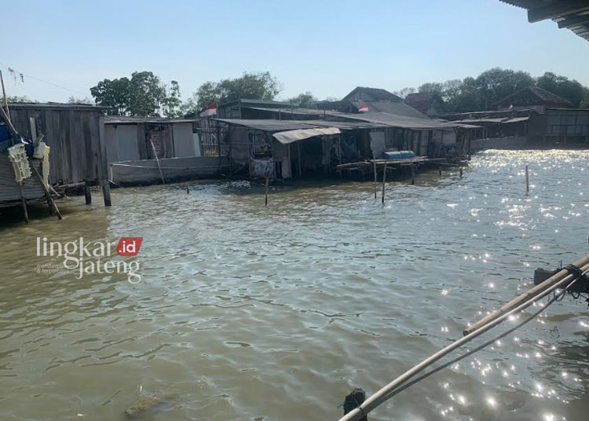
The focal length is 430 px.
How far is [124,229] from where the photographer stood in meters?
12.6

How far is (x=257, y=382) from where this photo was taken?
5.02 m

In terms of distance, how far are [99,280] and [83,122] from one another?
8.57m

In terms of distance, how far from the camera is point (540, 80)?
57.0 meters

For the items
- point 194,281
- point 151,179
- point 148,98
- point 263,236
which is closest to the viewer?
point 194,281

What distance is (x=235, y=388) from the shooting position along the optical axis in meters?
4.91

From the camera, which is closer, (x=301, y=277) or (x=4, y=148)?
(x=301, y=277)

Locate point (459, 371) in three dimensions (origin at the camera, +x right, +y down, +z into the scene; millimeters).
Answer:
(1951, 1904, 5141)

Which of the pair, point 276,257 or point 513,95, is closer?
point 276,257

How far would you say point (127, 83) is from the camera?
145 feet

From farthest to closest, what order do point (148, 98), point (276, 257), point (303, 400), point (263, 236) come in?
point (148, 98) → point (263, 236) → point (276, 257) → point (303, 400)

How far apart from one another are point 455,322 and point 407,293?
121cm

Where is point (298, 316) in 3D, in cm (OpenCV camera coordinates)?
(7, 164, 669)

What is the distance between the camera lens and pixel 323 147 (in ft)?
84.3

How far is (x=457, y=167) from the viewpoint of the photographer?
2936cm

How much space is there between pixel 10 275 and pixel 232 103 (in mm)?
27824

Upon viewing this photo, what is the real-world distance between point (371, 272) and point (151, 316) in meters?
4.17

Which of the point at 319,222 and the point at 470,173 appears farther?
the point at 470,173

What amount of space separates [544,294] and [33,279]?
8613 mm

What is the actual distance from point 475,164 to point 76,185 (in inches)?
1036

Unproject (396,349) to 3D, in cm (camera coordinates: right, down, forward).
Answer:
(134, 181, 567)

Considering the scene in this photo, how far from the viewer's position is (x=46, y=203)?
639 inches

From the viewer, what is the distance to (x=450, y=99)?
6075 cm
